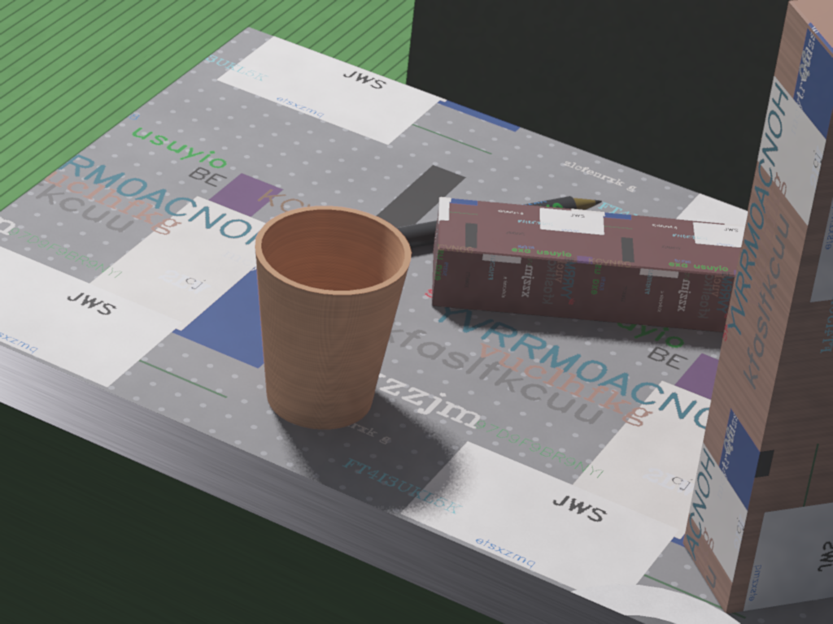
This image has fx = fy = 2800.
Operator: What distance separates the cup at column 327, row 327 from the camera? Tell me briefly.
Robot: Estimated at 1.32 m.
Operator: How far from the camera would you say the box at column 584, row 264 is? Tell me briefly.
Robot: 1.45 m or so.
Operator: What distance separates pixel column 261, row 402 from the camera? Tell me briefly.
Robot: The camera is 1.38 m from pixel column 261, row 402.
